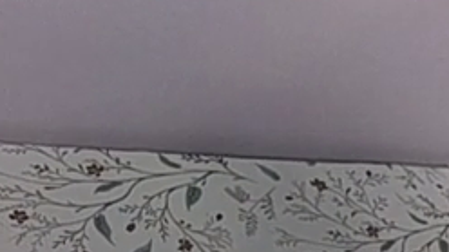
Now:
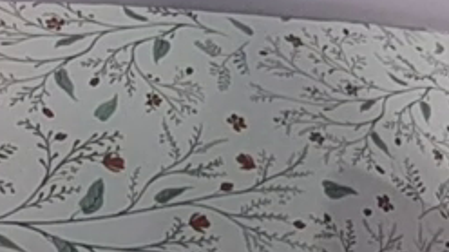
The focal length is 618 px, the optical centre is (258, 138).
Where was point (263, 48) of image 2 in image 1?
[289, 193]
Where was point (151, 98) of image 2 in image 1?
[183, 244]
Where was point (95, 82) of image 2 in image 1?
[131, 227]
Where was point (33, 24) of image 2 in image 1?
[75, 170]
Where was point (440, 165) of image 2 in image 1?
out of view
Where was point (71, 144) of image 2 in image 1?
out of view
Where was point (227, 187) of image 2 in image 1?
out of view
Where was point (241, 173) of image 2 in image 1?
out of view
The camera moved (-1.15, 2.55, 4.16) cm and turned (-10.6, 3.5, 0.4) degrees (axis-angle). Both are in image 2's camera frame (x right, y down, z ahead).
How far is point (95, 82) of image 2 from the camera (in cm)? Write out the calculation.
Match in image 1: (131, 227)
Lens distortion: too large to triangulate
Estimated depth ≈ 47.0 cm
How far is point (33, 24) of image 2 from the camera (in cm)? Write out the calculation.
Match in image 1: (75, 170)
Lens distortion: too large to triangulate
Estimated depth ≈ 48.2 cm
